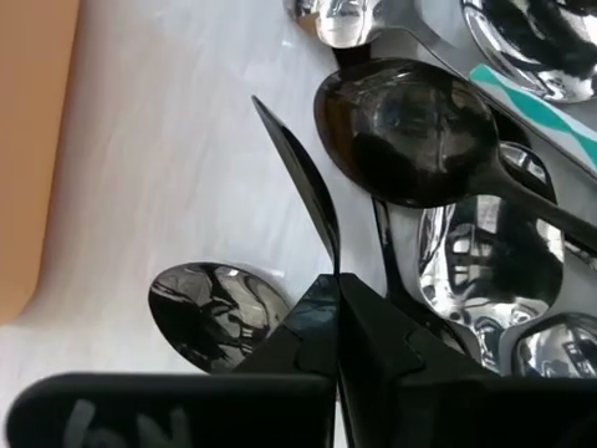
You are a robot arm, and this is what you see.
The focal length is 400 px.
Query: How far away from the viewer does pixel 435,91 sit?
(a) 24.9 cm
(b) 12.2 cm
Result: b
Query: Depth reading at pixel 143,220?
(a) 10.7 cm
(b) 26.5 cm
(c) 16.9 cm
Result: c
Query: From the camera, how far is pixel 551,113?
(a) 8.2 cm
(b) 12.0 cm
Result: b
